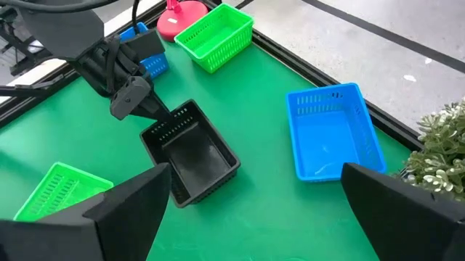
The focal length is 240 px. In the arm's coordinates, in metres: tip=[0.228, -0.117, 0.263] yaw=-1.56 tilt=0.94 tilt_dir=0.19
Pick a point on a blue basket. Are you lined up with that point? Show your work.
Blue basket: at (333, 136)
Spot straight below the gripper: (288, 243)
Offset right in the picture ≈ 0.094 m
Offset up in the picture ≈ 0.160 m
Picture right, in the arm's axes = (cos(yaw), sin(yaw)) = (cos(-1.56), sin(-1.56)) = (0.011, -1.000)
Picture up, in the arm's axes = (-sin(yaw), cos(yaw)) = (1.000, 0.011)
Move = offset right × picture right + offset up × picture up = 0.094 × (0.011, -1.000) + 0.160 × (1.000, 0.011) = (0.161, -0.092) m
New position = tip + move = (0.228, -0.117) + (0.161, -0.092) = (0.389, -0.209) m
Length of the move = √(0.161² + (-0.092)²) = 0.185 m
Lined up (within 0.02 m)? 0.185 ≥ 0.02, so no
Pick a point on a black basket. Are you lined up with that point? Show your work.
Black basket: at (184, 142)
Spot straight below the gripper: (288, 243)
Offset right in the picture ≈ -0.171 m
Offset up in the picture ≈ 0.180 m
Picture right, in the arm's axes = (cos(yaw), sin(yaw)) = (cos(-1.56), sin(-1.56)) = (0.011, -1.000)
Picture up, in the arm's axes = (-sin(yaw), cos(yaw)) = (1.000, 0.011)
Move = offset right × picture right + offset up × picture up = -0.171 × (0.011, -1.000) + 0.180 × (1.000, 0.011) = (0.178, 0.173) m
New position = tip + move = (0.228, -0.117) + (0.178, 0.173) = (0.406, 0.056) m
Length of the move = √(0.178² + 0.173²) = 0.248 m
Lined up (within 0.02 m)? 0.248 ≥ 0.02, so no
